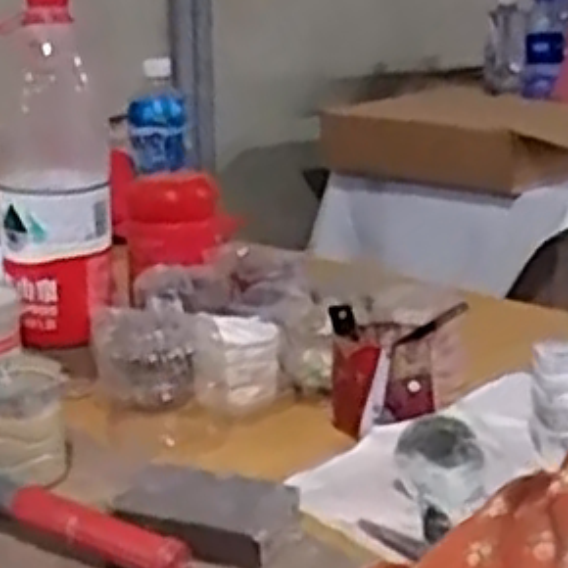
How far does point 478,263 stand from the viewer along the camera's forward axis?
1.55m

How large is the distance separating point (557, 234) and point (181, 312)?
29.73 inches

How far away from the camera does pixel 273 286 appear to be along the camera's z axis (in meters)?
1.00

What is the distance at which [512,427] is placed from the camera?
88.5 centimetres

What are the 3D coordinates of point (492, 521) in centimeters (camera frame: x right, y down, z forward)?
(5.8, 6.7, 34.3)

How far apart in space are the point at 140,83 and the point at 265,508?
4.560ft

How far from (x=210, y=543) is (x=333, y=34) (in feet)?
4.76

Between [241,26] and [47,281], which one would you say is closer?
[47,281]

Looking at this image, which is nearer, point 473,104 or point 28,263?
point 28,263

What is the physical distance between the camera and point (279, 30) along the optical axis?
1.90 m

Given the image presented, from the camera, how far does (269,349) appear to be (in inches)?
35.32

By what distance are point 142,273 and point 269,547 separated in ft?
1.19

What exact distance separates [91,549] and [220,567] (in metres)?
0.07

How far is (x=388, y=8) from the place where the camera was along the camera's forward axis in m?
2.08

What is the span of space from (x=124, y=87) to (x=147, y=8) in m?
0.14

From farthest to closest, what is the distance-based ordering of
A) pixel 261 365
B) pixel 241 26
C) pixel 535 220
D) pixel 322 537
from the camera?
pixel 241 26, pixel 535 220, pixel 261 365, pixel 322 537

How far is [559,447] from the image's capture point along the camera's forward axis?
0.83 meters

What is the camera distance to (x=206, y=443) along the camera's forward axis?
2.793 ft

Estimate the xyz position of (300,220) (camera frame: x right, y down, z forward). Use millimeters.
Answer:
(26, -103, 1972)

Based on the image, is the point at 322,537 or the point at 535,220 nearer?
the point at 322,537

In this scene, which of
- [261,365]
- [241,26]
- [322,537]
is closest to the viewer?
[322,537]

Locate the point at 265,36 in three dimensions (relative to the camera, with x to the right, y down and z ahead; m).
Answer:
(-0.030, -0.382, 1.888)

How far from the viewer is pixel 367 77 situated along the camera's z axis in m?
2.09
